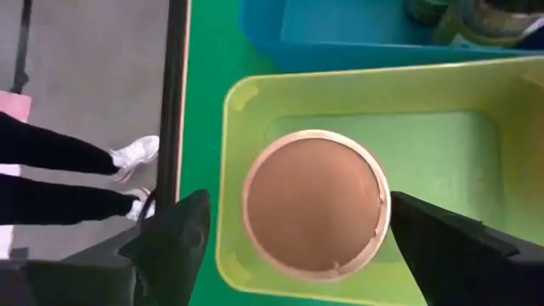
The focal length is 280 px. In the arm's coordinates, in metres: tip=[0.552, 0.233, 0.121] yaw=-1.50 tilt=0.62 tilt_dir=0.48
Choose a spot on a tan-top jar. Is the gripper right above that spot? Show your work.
Tan-top jar: pixel (314, 204)
Spot straight below the gripper: (300, 202)
Gap right in the image ≈ 0.007 m
Gap up in the image ≈ 0.000 m
Image right, in the arm's axes = (cos(yaw), sin(yaw)) = (cos(-1.50), sin(-1.50)) = (0.071, -0.997)
Image up, in the arm's axes = (-sin(yaw), cos(yaw)) = (0.997, 0.071)
Move = gap right · image right + gap up · image up = 0.007 · (0.071, -0.997) + 0.000 · (0.997, 0.071) = (0.000, -0.007) m
Goal = tip + move = (0.552, 0.233) + (0.000, -0.007) = (0.552, 0.226) m
Distance to move = √(0.000² + (-0.007)²) = 0.007 m
Lined up (within 0.02 m)? 0.007 < 0.02, so yes
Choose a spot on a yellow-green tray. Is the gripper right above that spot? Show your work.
Yellow-green tray: pixel (247, 102)
Spot straight below the gripper: (300, 202)
Gap right in the image ≈ -0.046 m
Gap up in the image ≈ 0.069 m
Image right, in the arm's axes = (cos(yaw), sin(yaw)) = (cos(-1.50), sin(-1.50)) = (0.071, -0.997)
Image up, in the arm's axes = (-sin(yaw), cos(yaw)) = (0.997, 0.071)
Move = gap right · image right + gap up · image up = -0.046 · (0.071, -0.997) + 0.069 · (0.997, 0.071) = (0.066, 0.051) m
Goal = tip + move = (0.552, 0.233) + (0.066, 0.051) = (0.618, 0.284) m
Distance to move = √(0.066² + 0.051²) = 0.083 m
Lined up (within 0.02 m)? 0.083 ≥ 0.02, so no
